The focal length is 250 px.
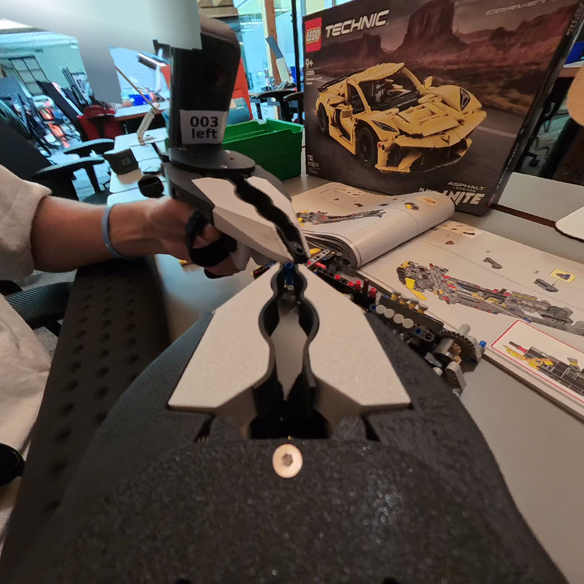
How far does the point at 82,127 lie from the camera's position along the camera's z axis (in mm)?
2350

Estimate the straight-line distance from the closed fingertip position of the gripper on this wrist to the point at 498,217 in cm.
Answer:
39.0

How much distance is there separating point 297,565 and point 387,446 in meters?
0.03

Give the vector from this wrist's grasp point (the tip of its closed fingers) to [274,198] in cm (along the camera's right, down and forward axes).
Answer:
(-1.2, -5.5, 3.3)

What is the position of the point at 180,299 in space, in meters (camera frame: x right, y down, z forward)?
(-0.136, 0.009, 0.299)

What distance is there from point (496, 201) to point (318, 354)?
1.572 feet

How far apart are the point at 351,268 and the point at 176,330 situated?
21.5cm

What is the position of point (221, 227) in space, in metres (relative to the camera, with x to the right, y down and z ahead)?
(-0.048, -0.043, 0.165)

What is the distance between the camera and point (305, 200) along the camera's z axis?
482 mm

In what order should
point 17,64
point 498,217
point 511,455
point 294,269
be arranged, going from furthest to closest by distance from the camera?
point 17,64, point 498,217, point 511,455, point 294,269

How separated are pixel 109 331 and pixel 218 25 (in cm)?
26.6

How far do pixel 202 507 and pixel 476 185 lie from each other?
1.532 feet

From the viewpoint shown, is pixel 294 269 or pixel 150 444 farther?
pixel 294 269

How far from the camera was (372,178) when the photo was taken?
47.3 centimetres

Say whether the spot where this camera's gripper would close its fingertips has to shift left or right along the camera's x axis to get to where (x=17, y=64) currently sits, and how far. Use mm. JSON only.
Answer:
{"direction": "left", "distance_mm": 4457}

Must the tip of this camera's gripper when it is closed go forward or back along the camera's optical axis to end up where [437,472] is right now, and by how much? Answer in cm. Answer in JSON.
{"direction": "back", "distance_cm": 10.1}

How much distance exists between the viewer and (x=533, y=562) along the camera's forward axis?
41mm

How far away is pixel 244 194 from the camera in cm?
19.8

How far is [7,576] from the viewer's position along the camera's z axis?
122 mm

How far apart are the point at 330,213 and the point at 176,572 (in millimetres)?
433

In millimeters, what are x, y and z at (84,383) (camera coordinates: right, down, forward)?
(-170, 75, 201)

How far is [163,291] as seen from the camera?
1.033ft

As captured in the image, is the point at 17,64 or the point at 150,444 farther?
the point at 17,64

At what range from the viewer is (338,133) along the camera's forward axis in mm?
480

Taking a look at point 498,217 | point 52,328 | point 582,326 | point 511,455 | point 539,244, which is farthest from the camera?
point 52,328

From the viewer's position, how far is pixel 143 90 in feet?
10.62

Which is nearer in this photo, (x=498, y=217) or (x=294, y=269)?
(x=294, y=269)
